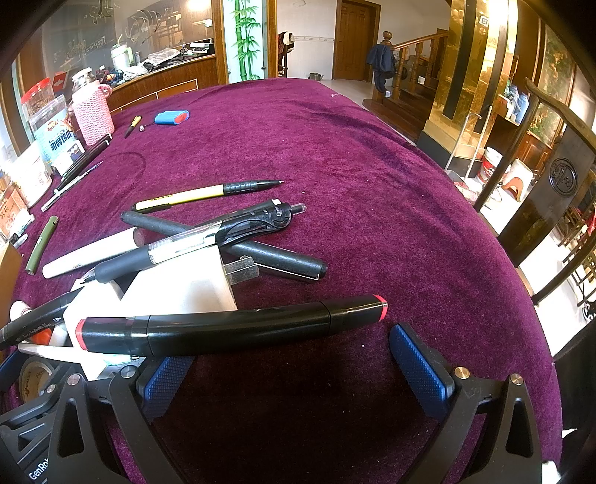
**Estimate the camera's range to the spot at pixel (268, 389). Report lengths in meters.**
0.095

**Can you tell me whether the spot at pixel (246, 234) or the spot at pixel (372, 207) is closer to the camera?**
spot at pixel (246, 234)

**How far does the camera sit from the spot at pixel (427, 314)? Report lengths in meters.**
0.116

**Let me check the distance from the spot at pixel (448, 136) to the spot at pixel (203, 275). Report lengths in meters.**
2.077

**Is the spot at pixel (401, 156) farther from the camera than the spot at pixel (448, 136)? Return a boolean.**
False

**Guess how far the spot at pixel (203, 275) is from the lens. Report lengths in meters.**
0.104

